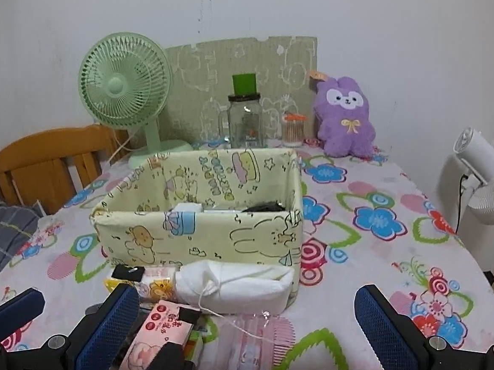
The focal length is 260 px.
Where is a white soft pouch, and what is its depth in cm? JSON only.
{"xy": [228, 288], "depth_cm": 18.5}
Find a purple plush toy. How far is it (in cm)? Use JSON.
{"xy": [341, 104], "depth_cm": 53.2}
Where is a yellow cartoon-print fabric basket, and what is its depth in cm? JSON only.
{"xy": [136, 225], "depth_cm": 20.8}
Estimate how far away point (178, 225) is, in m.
0.20
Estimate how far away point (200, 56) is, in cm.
59.5
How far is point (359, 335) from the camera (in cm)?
19.6
